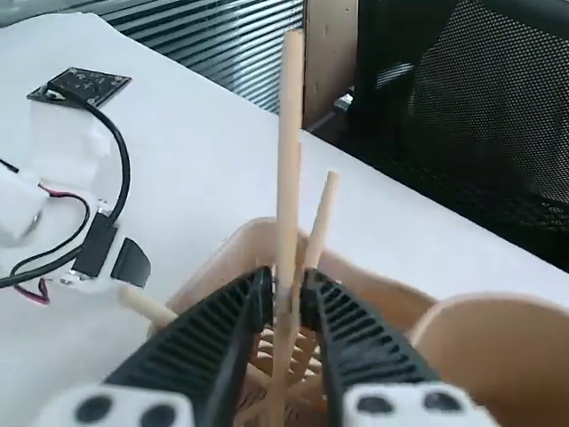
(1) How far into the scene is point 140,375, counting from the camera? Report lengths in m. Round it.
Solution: Its depth is about 0.08 metres.
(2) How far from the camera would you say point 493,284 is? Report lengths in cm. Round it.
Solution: 34 centimetres, roughly.
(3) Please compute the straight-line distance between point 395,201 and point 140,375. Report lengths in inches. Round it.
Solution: I get 13 inches.
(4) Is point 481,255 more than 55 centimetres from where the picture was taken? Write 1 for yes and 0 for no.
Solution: 0
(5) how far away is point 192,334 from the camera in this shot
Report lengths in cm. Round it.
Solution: Close to 10 centimetres.
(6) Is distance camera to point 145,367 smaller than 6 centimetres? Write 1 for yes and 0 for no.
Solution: 0
